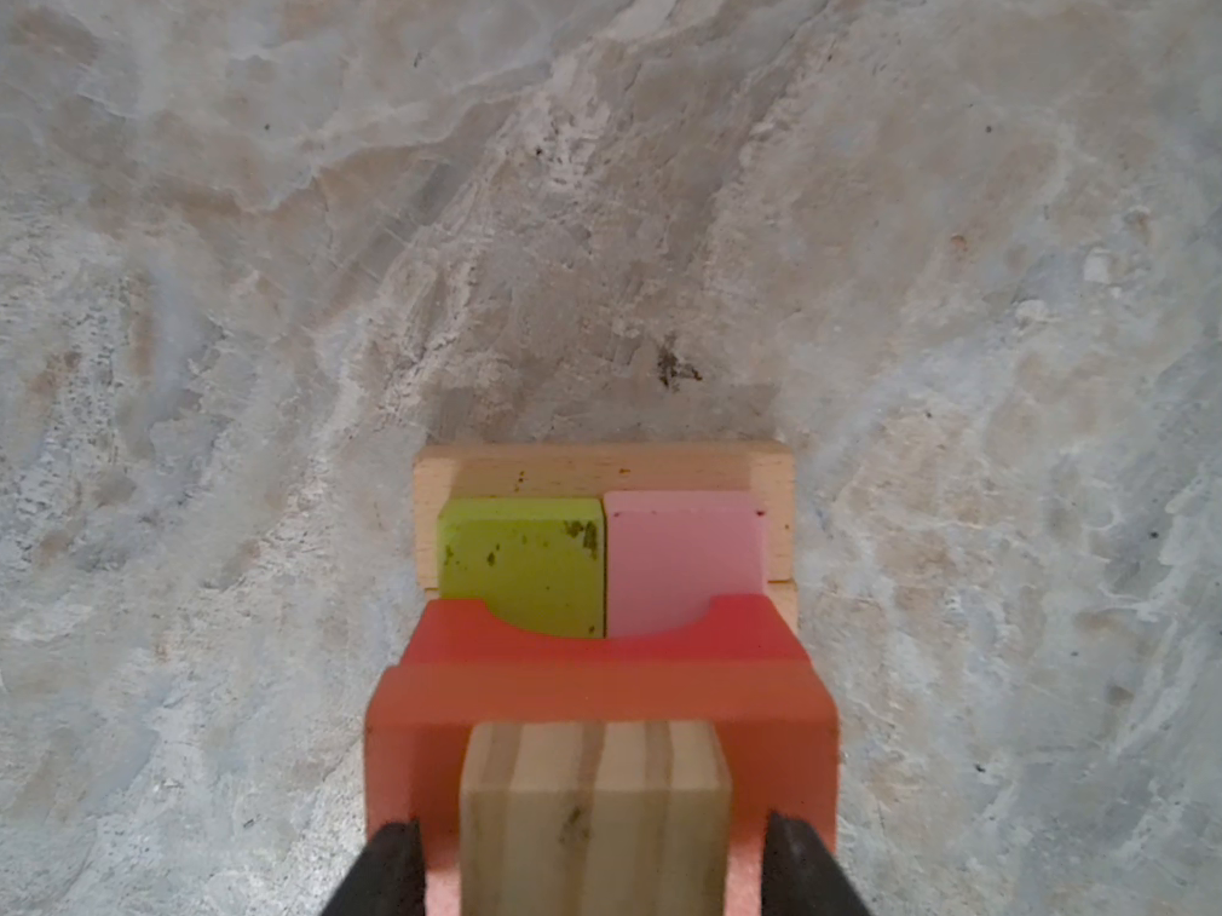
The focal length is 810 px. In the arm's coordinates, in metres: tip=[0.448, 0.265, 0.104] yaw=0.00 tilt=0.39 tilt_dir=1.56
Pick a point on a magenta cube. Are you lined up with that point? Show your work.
Magenta cube: pixel (685, 537)
Spot straight below the gripper: (583, 869)
Offset right in the image ≈ 0.018 m
Offset up in the image ≈ 0.024 m
Image right, in the arm's axes = (cos(yaw), sin(yaw)) = (cos(0.00), sin(0.00)) = (1.000, 0.000)
Image up, in the arm's axes = (-sin(yaw), cos(yaw)) = (0.000, 1.000)
Move = offset right · image right + offset up · image up = 0.018 · (1.000, 0.000) + 0.024 · (0.000, 1.000) = (0.018, 0.024) m
Goal = tip + move = (0.448, 0.265) + (0.018, 0.024) = (0.466, 0.289) m
Distance to move = √(0.018² + 0.024²) = 0.030 m
Lined up (within 0.02 m)? 0.030 ≥ 0.02, so no
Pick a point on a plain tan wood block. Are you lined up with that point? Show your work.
Plain tan wood block: pixel (597, 805)
Spot straight below the gripper: (583, 869)
Offset right in the image ≈ 0.002 m
Offset up in the image ≈ 0.011 m
Image right, in the arm's axes = (cos(yaw), sin(yaw)) = (cos(0.00), sin(0.00)) = (1.000, 0.000)
Image up, in the arm's axes = (-sin(yaw), cos(yaw)) = (0.000, 1.000)
Move = offset right · image right + offset up · image up = 0.002 · (1.000, 0.000) + 0.011 · (0.000, 1.000) = (0.002, 0.011) m
Goal = tip + move = (0.448, 0.265) + (0.002, 0.011) = (0.450, 0.276) m
Distance to move = √(0.002² + 0.011²) = 0.011 m
Lined up (within 0.02 m)? 0.011 < 0.02, so yes
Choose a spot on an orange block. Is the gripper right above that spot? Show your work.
Orange block: pixel (758, 689)
Spot straight below the gripper: (583, 869)
Offset right in the image ≈ 0.024 m
Offset up in the image ≈ 0.013 m
Image right, in the arm's axes = (cos(yaw), sin(yaw)) = (cos(0.00), sin(0.00)) = (1.000, 0.000)
Image up, in the arm's axes = (-sin(yaw), cos(yaw)) = (0.000, 1.000)
Move = offset right · image right + offset up · image up = 0.024 · (1.000, 0.000) + 0.013 · (0.000, 1.000) = (0.024, 0.013) m
Goal = tip + move = (0.448, 0.265) + (0.024, 0.013) = (0.472, 0.278) m
Distance to move = √(0.024² + 0.013²) = 0.027 m
Lined up (within 0.02 m)? 0.027 ≥ 0.02, so no
